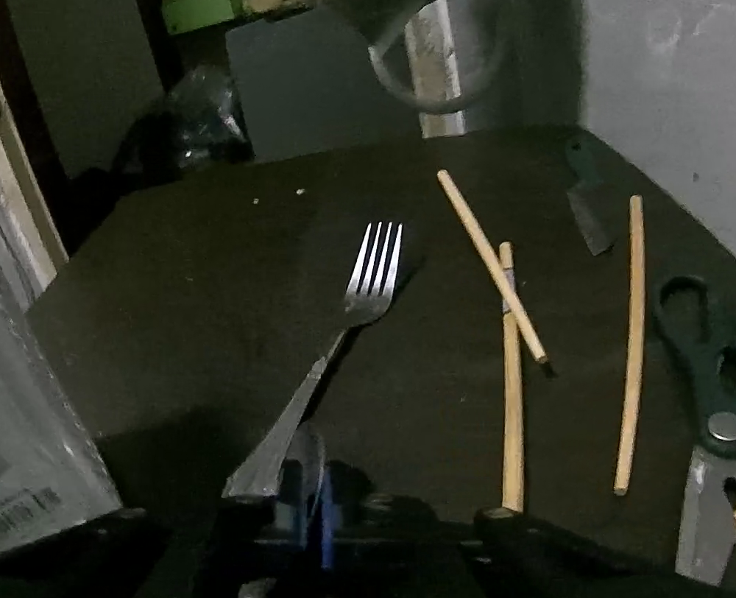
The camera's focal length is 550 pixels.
From the camera, how far is pixel [703, 546]? Use centimeters.
Answer: About 13.2 centimetres
Depth estimate for pixel [226, 23], please. Use centimeters.
Answer: About 173.2 centimetres
Depth reading at pixel [653, 421]? Use centimeters.
Answer: About 18.9 centimetres
Tell me the distance between the camera and pixel [144, 244]. Use centimeters.
Answer: About 42.1 centimetres
How far into the scene is pixel [238, 374], counting from the camera? Use centimeters.
Answer: About 25.3 centimetres
From the camera's point of view, which is nearer: pixel [71, 119] or pixel [671, 258]?
Answer: Pixel [671, 258]
Find the distance between pixel [238, 374] and pixel [653, 421]. Use centimeters.
Answer: About 18.5 centimetres
